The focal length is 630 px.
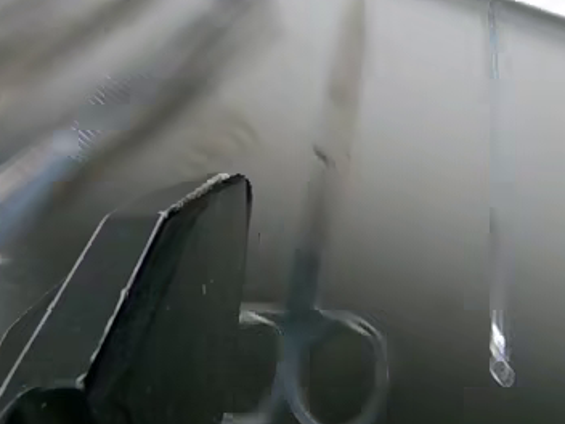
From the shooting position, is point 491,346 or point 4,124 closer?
point 491,346

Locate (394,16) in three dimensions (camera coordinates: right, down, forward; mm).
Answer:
(34, -60, 186)

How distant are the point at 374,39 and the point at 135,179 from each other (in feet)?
0.262

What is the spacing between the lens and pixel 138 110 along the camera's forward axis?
191 millimetres

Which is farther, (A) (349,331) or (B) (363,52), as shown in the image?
(B) (363,52)

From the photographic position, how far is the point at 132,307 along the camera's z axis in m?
0.064

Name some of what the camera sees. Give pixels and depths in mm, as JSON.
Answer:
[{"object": "thin probe", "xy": [496, 238], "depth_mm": 146}]

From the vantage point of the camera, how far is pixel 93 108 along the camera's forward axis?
0.195 metres

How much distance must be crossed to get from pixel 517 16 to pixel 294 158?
79mm

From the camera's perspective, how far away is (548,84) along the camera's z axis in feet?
0.540

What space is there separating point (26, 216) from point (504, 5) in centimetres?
15.0

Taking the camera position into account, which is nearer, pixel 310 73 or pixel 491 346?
pixel 491 346

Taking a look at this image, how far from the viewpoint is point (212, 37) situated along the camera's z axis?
197mm

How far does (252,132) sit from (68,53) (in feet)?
0.236

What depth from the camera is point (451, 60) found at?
0.574 feet

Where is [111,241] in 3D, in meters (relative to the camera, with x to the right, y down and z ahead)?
(-0.018, 0.003, 0.070)

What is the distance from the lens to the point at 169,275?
7.0 centimetres

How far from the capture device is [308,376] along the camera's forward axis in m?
0.141
